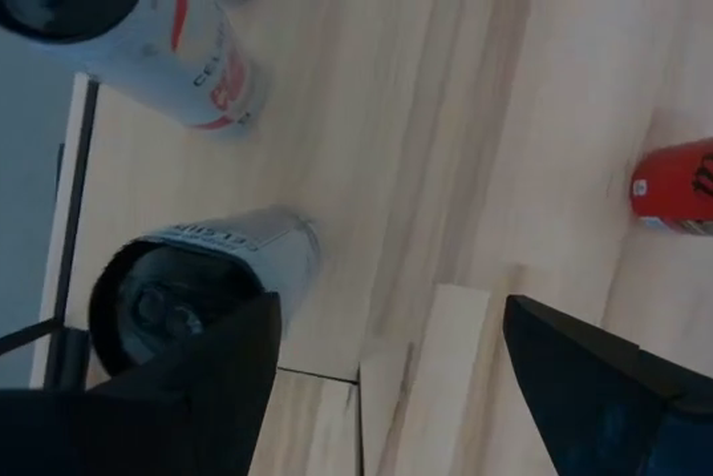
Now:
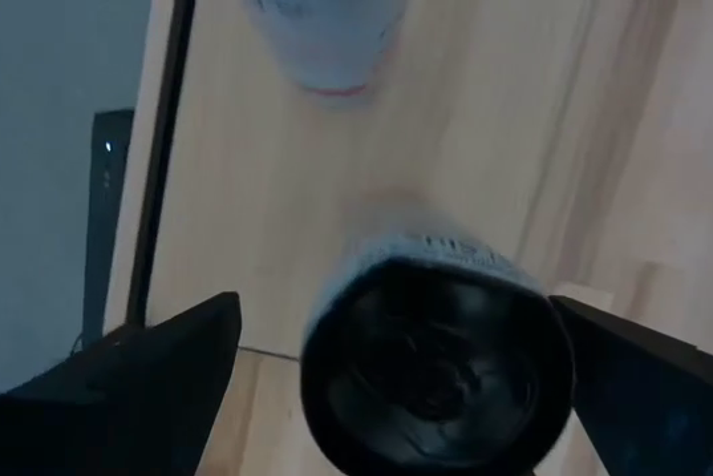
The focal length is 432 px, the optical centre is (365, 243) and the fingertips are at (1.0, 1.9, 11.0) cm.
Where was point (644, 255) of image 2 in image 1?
[514, 259]
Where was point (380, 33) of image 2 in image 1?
[195, 79]
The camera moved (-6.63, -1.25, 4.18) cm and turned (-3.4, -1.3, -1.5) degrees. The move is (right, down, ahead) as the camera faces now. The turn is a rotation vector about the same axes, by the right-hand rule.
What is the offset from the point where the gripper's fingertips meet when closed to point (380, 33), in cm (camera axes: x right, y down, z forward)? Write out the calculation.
Same point in image 1: (195, 79)
Lens distortion: small
Corrected for the turn = (195, 79) rotated by (3.4, 1.3, 1.5) degrees = (207, 46)
Shift in x = 207 - 380 = -173 px
Pixels from centre = 207 - 365 = -158 px
Depth = (focal length × move right - pixels from centre × move ahead) / shift = (432 × (-6.63) - (-158) × 4.18) / (-173) = (-2864.16 - (-660.44)) / (-173) = -2203.72 / (-173) = 12.7 cm
Right of the camera = (x - centre x) × depth / focal length = (380 - 365) × 12.7 / 432 = 0.4 cm
Down from the camera = (y - centre y) × depth / focal length = (33 - 243) × 12.7 / 432 = -6.2 cm
Offset = (right, down, depth) - fingertips = (0.4, -6.2, 12.7) - (1.0, 1.9, 11.0) = (-0.6, -8.1, 1.7) cm
Is that point where the fingertips would close? no
